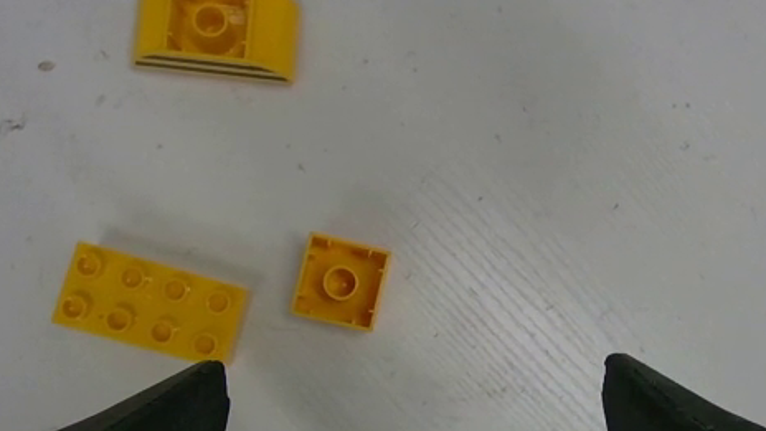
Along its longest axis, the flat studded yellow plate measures 7 cm.
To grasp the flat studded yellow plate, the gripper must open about 3 cm.
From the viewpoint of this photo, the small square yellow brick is 25 cm away.
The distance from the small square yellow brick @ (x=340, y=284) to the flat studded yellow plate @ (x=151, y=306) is 7 cm.
